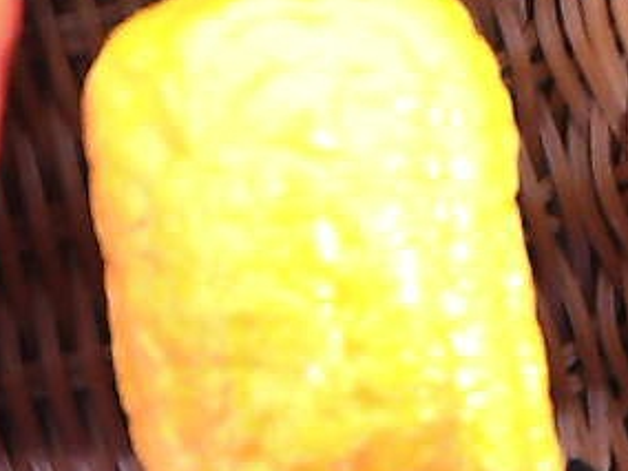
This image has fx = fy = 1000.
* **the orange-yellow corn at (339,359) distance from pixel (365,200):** 1.4 centimeters
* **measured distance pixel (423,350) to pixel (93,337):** 7.1 centimeters
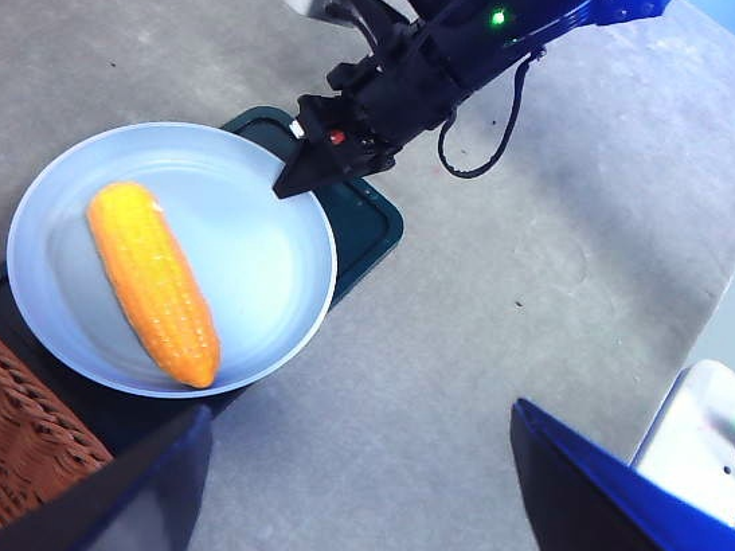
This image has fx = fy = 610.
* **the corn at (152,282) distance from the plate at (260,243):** 9.6 centimeters
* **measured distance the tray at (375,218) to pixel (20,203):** 24.8 centimeters
